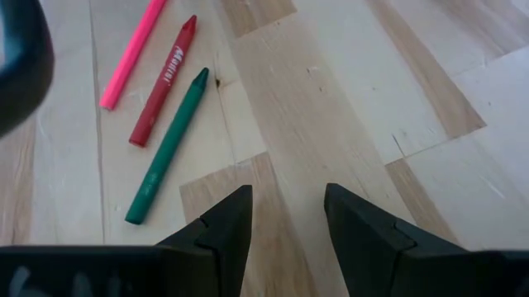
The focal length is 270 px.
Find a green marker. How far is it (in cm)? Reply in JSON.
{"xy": [153, 178], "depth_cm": 13.0}
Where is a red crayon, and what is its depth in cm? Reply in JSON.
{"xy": [140, 134], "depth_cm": 14.1}
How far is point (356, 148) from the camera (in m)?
0.116
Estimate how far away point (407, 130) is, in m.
0.114
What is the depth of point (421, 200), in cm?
10.3
